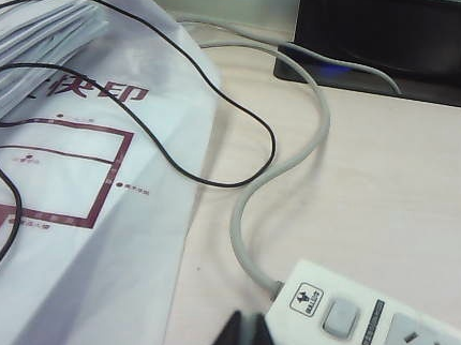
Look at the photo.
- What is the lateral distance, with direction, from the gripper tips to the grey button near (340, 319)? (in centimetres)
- 3.0 cm right
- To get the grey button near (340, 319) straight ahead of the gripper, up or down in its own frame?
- Down
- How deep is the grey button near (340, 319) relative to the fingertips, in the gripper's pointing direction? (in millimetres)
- About 95 mm
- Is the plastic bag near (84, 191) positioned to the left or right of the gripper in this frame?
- Left
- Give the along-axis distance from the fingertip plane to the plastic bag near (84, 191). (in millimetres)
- About 175 mm
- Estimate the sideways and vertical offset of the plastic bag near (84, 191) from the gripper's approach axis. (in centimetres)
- 12.1 cm left, 9.9 cm down
